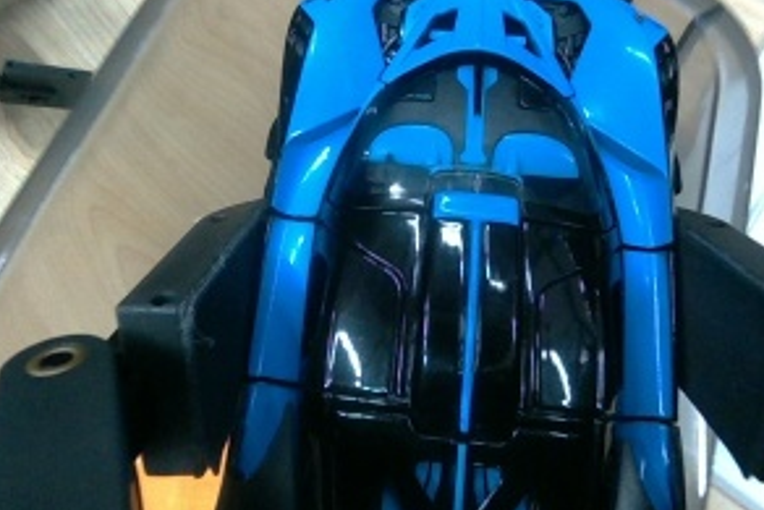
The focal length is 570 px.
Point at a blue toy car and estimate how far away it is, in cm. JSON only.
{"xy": [459, 391], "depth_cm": 7.5}
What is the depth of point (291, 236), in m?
0.080
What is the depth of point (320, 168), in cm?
8.2
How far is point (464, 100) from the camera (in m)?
0.087
